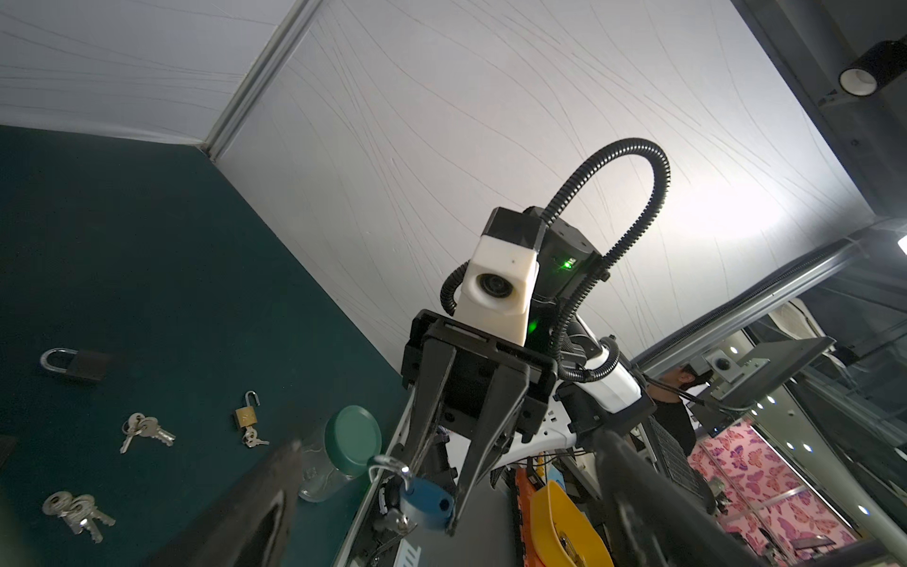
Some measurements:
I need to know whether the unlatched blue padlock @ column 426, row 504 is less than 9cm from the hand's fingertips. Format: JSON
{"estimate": true}
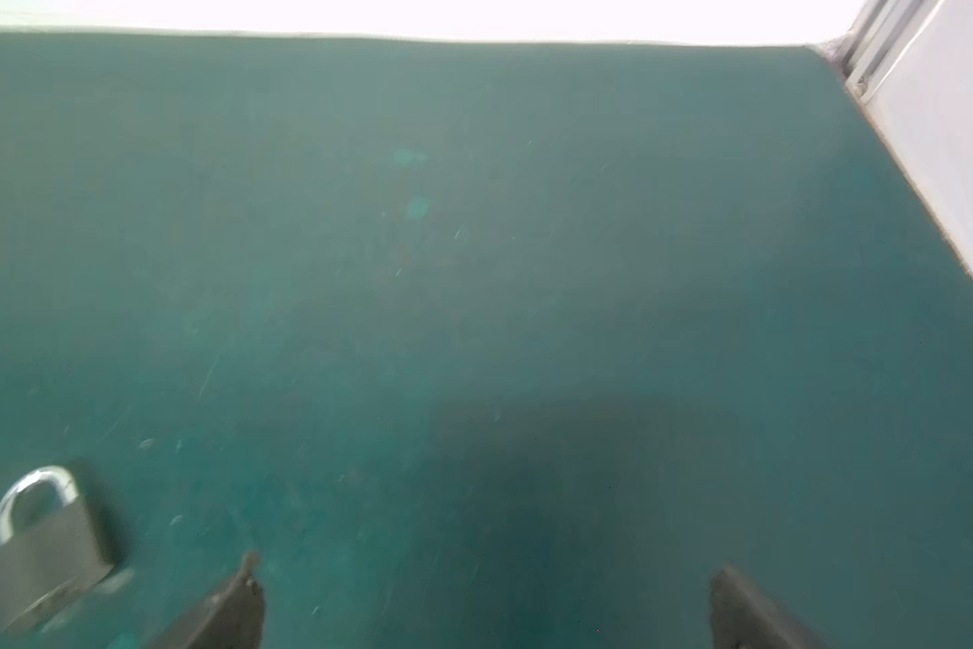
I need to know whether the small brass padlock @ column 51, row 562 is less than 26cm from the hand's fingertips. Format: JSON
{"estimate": true}
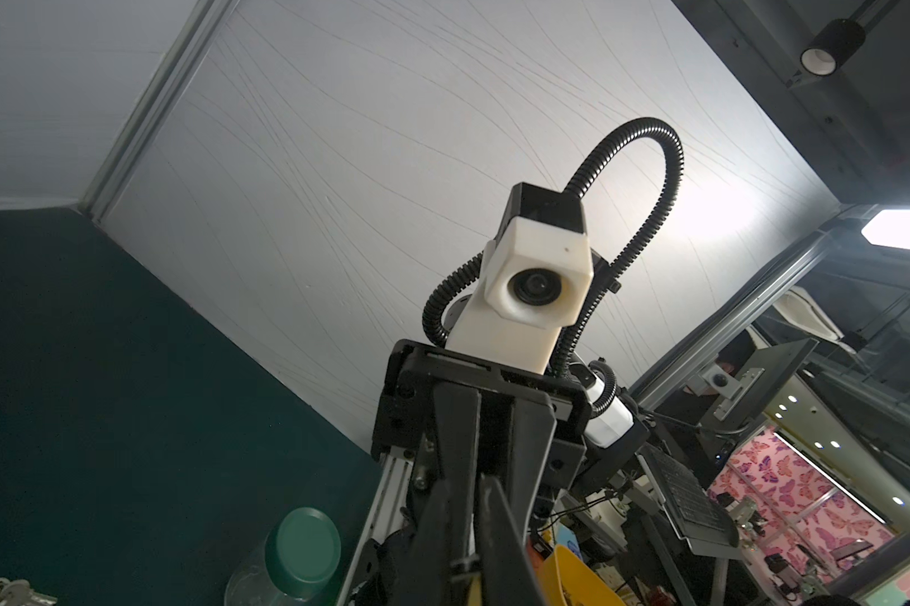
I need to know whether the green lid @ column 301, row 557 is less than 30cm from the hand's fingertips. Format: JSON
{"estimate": false}
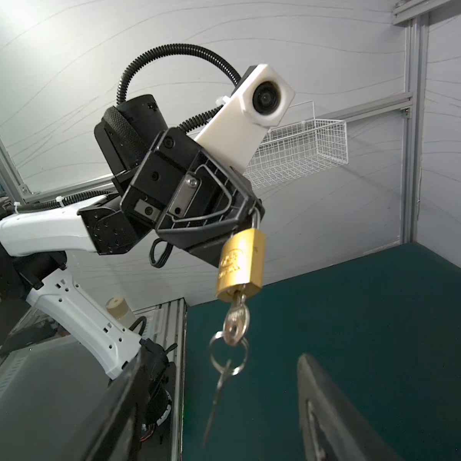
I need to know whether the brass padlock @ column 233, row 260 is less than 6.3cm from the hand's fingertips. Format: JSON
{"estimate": true}
